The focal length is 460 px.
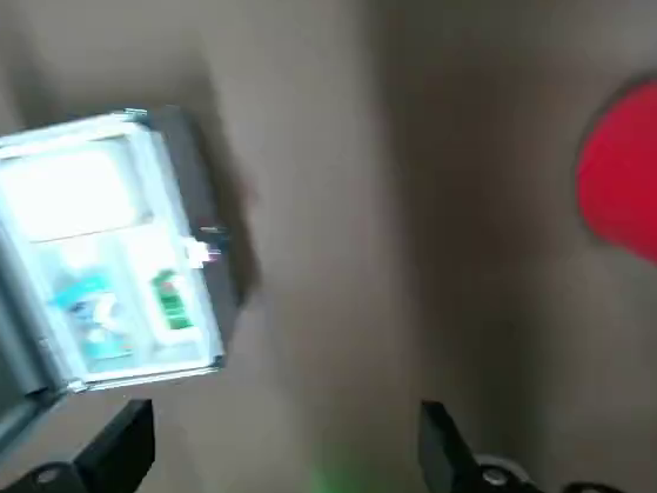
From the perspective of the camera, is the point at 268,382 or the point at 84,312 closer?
the point at 84,312

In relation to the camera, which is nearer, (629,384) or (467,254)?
(467,254)

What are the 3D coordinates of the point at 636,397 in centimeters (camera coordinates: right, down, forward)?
(40.9, 20.0, 60.8)

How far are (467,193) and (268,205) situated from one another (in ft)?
0.73

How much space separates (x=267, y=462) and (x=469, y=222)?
430 mm

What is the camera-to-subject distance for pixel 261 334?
0.57 m

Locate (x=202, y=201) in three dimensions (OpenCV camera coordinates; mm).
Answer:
(-128, -45, 463)

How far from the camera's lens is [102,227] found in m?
0.40

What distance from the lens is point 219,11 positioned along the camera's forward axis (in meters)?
0.45

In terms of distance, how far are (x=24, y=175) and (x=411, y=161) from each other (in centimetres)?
37.2

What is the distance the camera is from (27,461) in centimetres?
62.1

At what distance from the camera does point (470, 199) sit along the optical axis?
0.51 meters

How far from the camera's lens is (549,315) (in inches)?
22.23

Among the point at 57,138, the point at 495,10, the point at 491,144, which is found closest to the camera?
the point at 57,138

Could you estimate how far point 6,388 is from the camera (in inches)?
16.11

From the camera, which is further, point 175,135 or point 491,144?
point 491,144

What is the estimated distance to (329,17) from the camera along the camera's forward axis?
0.45 meters

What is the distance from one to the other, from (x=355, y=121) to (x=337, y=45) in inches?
3.00

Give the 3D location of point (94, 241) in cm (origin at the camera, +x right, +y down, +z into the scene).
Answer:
(-22.1, -0.4, 42.3)

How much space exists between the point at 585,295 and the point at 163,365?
492mm

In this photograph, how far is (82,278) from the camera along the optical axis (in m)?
0.44

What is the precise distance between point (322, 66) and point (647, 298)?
1.546 feet

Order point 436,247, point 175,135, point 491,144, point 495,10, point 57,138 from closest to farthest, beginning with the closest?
point 57,138 → point 175,135 → point 495,10 → point 491,144 → point 436,247
